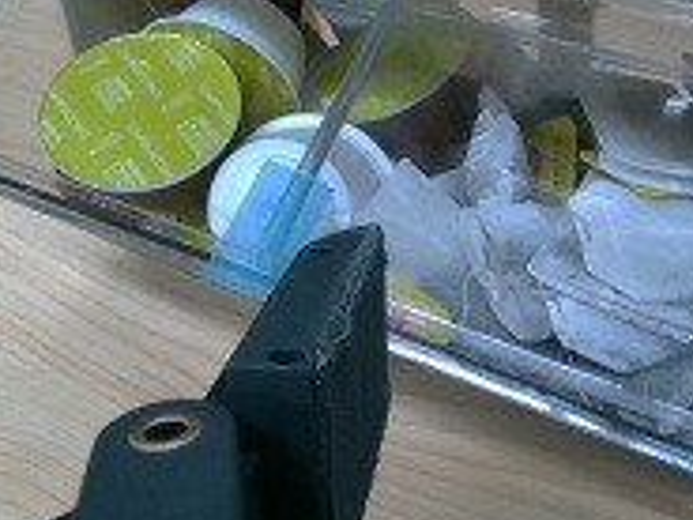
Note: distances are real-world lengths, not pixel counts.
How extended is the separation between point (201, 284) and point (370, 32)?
0.399ft

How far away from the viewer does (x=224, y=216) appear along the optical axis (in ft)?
0.716

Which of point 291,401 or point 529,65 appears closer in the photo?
point 291,401

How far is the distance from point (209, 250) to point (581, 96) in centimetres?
10.3

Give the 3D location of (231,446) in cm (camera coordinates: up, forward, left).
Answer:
(-1.5, 7.0, 0.9)

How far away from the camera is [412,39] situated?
0.236 m

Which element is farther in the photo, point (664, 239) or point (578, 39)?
point (578, 39)

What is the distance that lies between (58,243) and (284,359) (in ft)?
0.925

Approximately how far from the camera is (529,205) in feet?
0.651

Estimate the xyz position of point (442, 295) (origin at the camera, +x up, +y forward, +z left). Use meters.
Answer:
(-0.008, 0.193, -0.023)

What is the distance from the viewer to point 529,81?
0.716 feet

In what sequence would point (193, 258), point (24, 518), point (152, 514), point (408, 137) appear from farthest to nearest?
point (24, 518) > point (408, 137) > point (193, 258) > point (152, 514)

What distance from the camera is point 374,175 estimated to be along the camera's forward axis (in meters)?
0.212

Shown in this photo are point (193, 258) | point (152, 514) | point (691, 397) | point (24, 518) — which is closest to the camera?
point (152, 514)

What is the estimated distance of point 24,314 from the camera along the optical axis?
316mm

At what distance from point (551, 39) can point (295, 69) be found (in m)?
0.075

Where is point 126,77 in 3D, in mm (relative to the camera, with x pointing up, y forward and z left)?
(50, 239, 59)

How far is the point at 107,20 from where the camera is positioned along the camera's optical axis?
0.886ft

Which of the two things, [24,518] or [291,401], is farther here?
[24,518]

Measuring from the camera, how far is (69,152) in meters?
0.229

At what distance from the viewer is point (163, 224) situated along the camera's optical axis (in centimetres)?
21.9

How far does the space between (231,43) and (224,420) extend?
0.612ft

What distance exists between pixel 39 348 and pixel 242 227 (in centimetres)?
14.6
